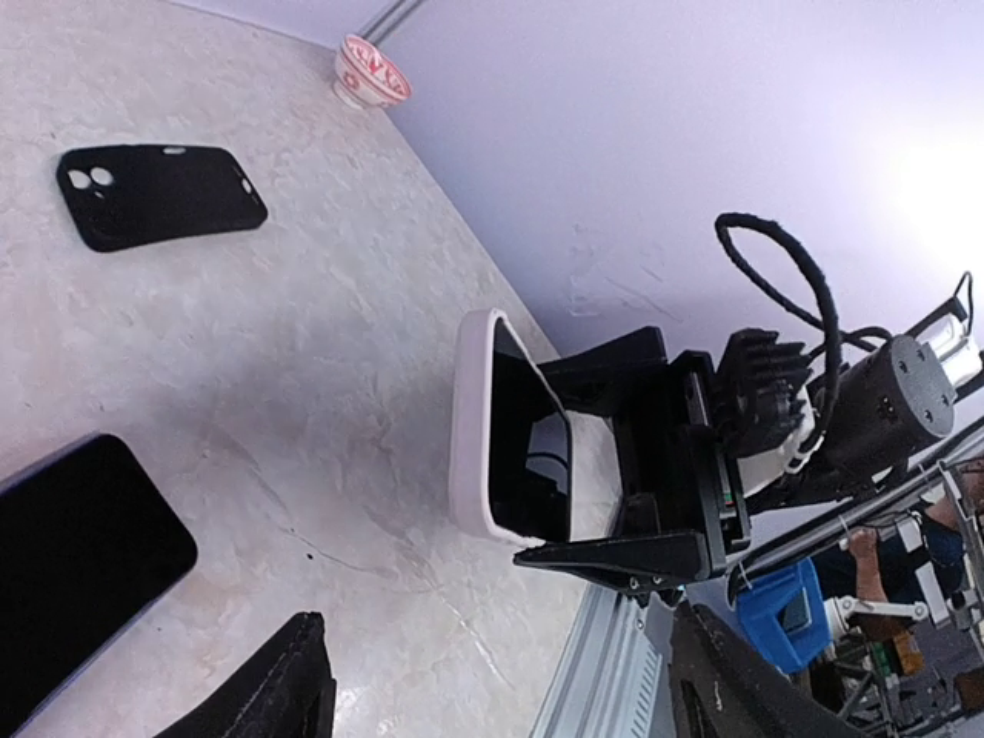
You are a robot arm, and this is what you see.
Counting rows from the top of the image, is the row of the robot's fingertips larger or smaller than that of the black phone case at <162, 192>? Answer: larger
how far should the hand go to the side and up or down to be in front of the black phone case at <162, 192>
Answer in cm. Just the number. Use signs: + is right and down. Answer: [-20.8, -6.2]
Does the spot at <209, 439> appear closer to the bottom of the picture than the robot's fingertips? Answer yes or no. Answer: no
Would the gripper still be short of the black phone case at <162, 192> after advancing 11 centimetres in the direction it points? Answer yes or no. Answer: yes
